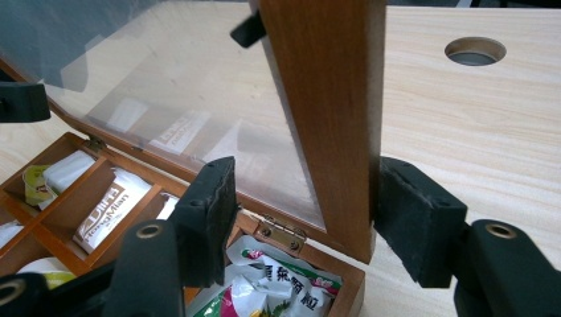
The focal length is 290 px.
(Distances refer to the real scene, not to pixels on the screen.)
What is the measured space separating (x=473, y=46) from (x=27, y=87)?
36.7 centimetres

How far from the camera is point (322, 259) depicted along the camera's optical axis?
0.423 ft

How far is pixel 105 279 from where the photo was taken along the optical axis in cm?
6.1

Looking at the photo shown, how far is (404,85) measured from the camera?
10.39 inches

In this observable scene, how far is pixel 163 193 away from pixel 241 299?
82mm

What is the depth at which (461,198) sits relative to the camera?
0.186 meters

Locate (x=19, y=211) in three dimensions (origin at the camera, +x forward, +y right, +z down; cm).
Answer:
(19.1, -17.4, 3.6)

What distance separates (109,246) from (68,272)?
34 mm

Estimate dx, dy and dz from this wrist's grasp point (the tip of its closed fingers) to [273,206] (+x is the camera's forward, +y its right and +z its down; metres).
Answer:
(0.025, -0.012, 0.017)

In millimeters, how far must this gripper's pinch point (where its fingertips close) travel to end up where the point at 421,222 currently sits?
50

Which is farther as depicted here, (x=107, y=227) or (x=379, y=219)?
(x=107, y=227)

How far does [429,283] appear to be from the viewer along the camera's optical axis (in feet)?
0.239

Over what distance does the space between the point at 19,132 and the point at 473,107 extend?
0.501 m

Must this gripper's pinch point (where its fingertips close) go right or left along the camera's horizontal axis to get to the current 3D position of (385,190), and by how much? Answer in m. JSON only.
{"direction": "right", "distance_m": 0.023}

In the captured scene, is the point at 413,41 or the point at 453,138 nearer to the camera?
the point at 453,138

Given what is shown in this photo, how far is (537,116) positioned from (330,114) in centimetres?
23.9

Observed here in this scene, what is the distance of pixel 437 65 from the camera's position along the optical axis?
27.1cm

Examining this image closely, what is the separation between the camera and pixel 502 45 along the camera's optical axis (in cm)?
26.9

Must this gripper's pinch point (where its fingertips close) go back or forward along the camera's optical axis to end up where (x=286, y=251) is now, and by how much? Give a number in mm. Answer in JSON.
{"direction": "forward", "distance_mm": 23}

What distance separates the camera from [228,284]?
142mm

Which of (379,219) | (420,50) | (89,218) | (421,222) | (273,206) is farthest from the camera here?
(420,50)

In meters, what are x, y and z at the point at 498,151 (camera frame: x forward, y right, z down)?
(0.201, 0.154, -0.005)

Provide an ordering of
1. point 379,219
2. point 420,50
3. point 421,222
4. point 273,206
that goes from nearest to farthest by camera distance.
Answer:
point 421,222 < point 379,219 < point 273,206 < point 420,50

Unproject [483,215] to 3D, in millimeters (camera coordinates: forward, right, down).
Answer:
(176, 126, 36)

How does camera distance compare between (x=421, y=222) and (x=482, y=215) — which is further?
(x=482, y=215)

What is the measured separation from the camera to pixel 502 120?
0.217 m
